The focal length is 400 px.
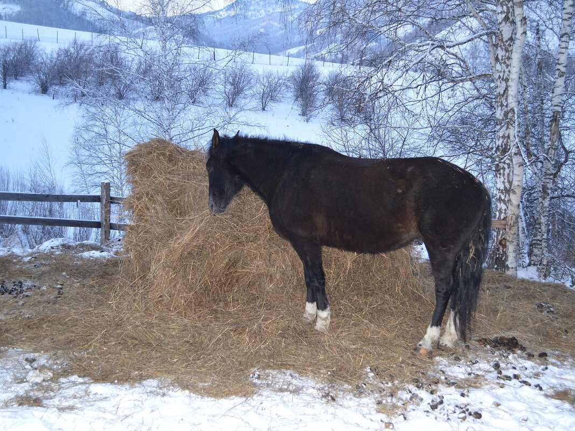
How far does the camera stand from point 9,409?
276 cm

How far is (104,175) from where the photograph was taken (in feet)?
45.1

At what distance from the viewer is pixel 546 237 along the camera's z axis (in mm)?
7905

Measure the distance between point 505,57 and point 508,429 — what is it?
5.53m

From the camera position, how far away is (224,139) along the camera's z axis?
14.9ft

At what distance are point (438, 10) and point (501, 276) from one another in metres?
4.50

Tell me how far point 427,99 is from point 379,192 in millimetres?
2928

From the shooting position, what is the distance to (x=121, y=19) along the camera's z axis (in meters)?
10.6

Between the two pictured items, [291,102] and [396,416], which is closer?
[396,416]

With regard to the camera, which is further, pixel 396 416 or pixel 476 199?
pixel 476 199

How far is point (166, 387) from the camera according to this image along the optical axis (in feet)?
10.1

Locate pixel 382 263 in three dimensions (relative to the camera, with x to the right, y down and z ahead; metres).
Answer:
(1.24, 0.63, 5.17)

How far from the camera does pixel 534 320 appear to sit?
4509mm

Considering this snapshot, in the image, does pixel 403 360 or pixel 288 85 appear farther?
pixel 288 85

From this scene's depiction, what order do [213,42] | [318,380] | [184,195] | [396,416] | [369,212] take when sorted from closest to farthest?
[396,416]
[318,380]
[369,212]
[184,195]
[213,42]

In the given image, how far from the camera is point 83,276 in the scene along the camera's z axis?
6271mm

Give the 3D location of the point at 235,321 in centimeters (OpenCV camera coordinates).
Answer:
(-56, 114, 433)

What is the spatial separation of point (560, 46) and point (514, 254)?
12.9 feet

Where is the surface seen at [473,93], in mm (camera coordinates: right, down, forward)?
(4702, -3090, 9957)

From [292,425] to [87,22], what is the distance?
496 inches

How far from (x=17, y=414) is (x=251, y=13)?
796 centimetres

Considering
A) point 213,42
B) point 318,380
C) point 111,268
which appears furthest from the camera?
point 213,42

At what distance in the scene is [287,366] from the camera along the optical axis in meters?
3.46
